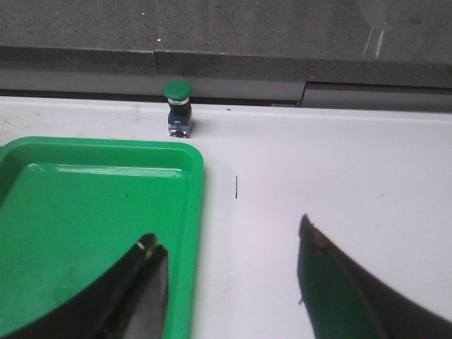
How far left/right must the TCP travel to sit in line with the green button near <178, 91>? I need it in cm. Left by 6.7cm.
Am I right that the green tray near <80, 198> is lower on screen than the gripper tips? No.
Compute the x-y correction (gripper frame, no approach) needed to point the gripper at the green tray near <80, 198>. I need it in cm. Left by 18.1cm and down by 12.3cm.
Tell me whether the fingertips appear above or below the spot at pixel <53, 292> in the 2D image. Above.
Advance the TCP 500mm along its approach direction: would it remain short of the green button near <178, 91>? No.
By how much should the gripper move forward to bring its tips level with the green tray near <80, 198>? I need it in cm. 28.8cm.
